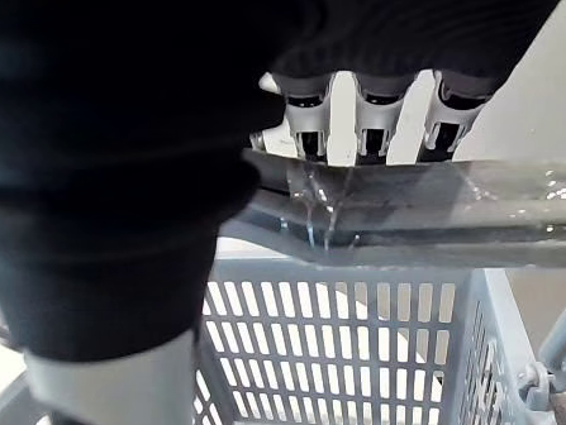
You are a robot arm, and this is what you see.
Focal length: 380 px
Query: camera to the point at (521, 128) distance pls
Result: ~51.2 centimeters.
